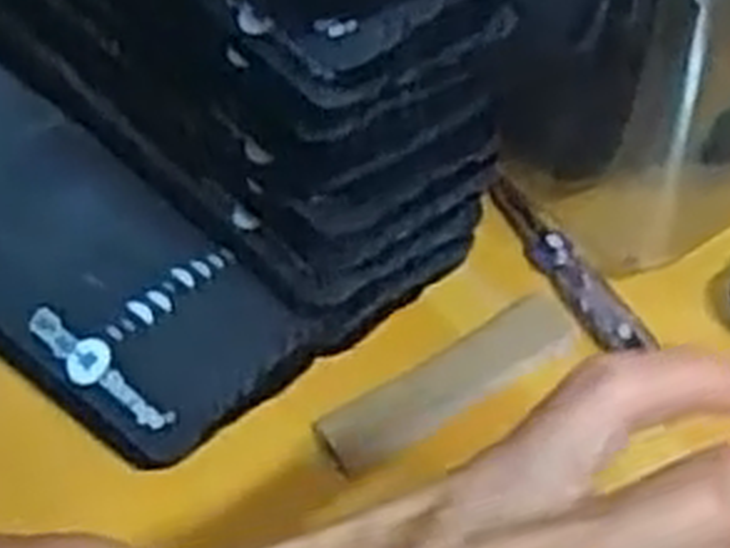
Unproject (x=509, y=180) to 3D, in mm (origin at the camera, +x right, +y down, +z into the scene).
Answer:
(46, -30, 450)

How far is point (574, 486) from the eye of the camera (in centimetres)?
26.2

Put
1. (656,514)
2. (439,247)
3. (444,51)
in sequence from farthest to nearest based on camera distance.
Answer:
1. (439,247)
2. (444,51)
3. (656,514)

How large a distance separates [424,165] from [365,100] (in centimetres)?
4.0

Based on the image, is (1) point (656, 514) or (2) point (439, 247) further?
(2) point (439, 247)

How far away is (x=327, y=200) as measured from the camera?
1.321 ft

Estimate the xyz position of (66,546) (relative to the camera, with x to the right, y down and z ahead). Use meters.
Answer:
(-0.053, 0.049, 0.263)

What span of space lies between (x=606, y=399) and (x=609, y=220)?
201 mm

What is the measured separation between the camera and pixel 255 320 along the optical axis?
0.421 meters

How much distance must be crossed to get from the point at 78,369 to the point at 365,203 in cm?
9.5

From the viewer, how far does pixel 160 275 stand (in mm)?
436

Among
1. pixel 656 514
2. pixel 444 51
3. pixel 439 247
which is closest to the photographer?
pixel 656 514

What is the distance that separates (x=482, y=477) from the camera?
0.260m

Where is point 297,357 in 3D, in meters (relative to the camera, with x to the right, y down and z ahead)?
(-0.020, 0.025, 0.426)

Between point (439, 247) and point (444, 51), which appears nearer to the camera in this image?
point (444, 51)

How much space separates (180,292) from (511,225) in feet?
0.350

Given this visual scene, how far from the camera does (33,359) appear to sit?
0.420 metres

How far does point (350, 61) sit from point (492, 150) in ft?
0.262

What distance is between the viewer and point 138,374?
41.2 centimetres

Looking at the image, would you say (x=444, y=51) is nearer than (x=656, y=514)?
No

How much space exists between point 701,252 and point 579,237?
0.130 feet

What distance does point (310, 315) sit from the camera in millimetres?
422

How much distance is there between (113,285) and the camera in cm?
44.4
